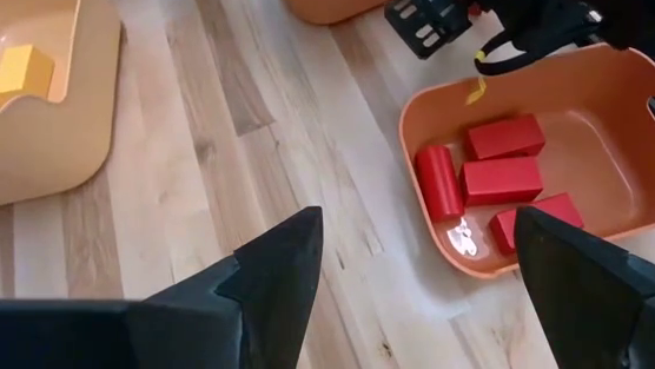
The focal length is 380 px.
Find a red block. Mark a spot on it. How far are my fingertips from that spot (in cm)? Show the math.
Where the fingertips would meet: pixel (416, 224), depth: about 10.9 cm
Red block: pixel (509, 138), depth: about 32.5 cm
Forward = object depth - fingertip depth = 32.5 - 10.9 = 21.6 cm
Right of the fingertips: about 10.0 cm
Down from the fingertips: about -3.6 cm
Straight-line distance = sqrt(forward^2 + right^2 + down^2) = sqrt(21.6^2 + 10.0^2 + (-3.6)^2) = 24.1 cm
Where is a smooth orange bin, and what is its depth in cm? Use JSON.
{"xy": [640, 185], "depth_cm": 31.8}
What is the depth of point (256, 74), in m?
0.41
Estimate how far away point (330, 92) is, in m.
0.40
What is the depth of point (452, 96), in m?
0.31
